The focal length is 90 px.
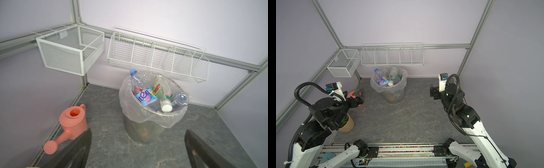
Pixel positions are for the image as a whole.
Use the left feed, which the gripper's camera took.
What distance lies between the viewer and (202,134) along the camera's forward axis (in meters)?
0.62

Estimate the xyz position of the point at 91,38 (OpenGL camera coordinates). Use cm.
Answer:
(-25.3, 24.0, -54.3)

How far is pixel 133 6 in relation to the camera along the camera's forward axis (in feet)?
1.58

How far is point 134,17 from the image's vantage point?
507 mm

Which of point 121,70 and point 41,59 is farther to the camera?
point 121,70

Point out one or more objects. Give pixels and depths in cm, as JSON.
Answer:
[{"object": "pink watering can", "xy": [72, 123], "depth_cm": 39.0}]

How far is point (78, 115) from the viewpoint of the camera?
41.9cm

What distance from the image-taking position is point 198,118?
0.72m

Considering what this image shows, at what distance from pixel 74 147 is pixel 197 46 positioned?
710 mm

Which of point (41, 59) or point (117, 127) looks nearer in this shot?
point (41, 59)

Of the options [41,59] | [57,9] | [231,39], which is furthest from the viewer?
[231,39]

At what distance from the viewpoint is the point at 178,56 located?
624mm

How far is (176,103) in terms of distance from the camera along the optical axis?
1.181 feet

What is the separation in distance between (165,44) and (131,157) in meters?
0.59

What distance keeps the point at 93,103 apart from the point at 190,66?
2.310 feet

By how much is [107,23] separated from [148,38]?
23.8cm

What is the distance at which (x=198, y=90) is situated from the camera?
786 millimetres

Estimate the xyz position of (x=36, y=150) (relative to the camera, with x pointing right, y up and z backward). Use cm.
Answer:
(-42.4, -26.8, -40.3)
